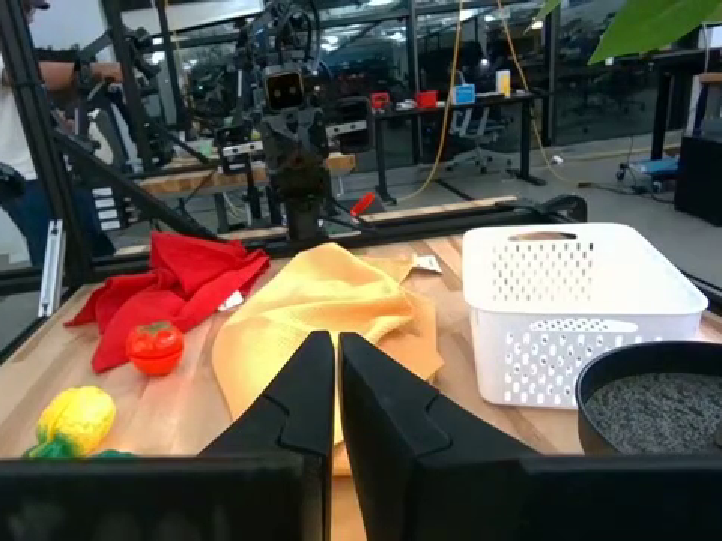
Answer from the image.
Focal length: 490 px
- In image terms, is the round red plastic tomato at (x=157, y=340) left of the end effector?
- Yes.
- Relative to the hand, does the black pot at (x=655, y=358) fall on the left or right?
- Right, I think.
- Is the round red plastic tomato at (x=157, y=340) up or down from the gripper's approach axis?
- Go down.
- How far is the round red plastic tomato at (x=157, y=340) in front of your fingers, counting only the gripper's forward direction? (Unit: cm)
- Something like 31.5cm.
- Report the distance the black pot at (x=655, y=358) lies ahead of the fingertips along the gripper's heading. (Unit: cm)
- Still 12.2cm.
